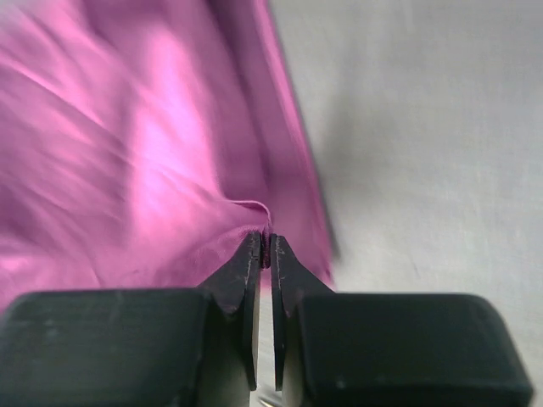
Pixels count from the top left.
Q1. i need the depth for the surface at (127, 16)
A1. The surface at (127, 16) lies at roughly 19.4 cm from the camera.

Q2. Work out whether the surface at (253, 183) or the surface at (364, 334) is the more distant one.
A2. Between the surface at (364, 334) and the surface at (253, 183), the one that lies farther from the camera is the surface at (253, 183).

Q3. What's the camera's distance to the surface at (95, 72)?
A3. The surface at (95, 72) is at a depth of 20.1 cm.

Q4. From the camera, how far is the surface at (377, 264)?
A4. The z-distance from the camera to the surface at (377, 264) is 20.2 cm.

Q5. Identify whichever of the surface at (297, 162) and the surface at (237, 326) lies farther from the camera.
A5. Depth comparison of the surface at (297, 162) and the surface at (237, 326): the farther is the surface at (297, 162).

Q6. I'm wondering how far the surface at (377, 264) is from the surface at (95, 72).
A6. A string stretched from the surface at (95, 72) to the surface at (377, 264) would measure 20.8 cm.

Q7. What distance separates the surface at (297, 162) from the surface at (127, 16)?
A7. Straight-line distance, the surface at (297, 162) to the surface at (127, 16): 13.3 cm.

